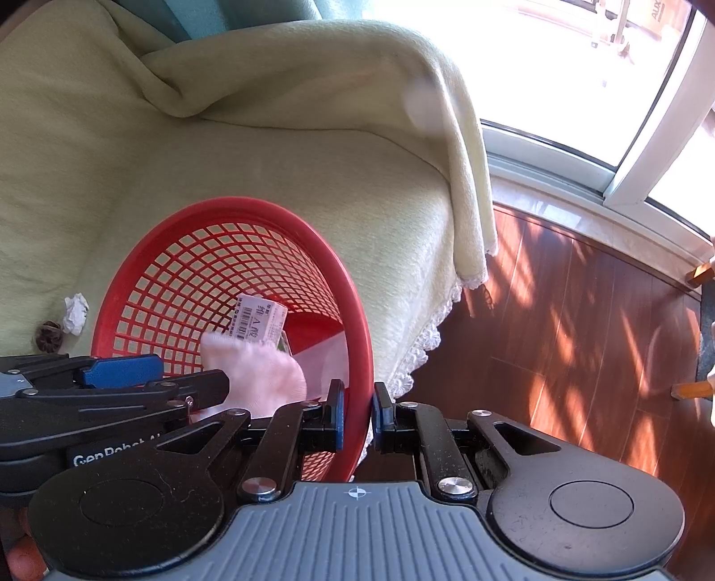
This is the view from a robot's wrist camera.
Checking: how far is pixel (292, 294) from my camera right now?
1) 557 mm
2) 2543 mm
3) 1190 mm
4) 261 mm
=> 4
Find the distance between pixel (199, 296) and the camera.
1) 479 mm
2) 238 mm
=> 2
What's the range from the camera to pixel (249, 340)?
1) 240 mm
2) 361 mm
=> 1
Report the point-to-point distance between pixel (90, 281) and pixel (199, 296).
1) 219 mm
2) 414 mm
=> 2
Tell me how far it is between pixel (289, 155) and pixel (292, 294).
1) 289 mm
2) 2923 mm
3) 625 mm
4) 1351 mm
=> 1
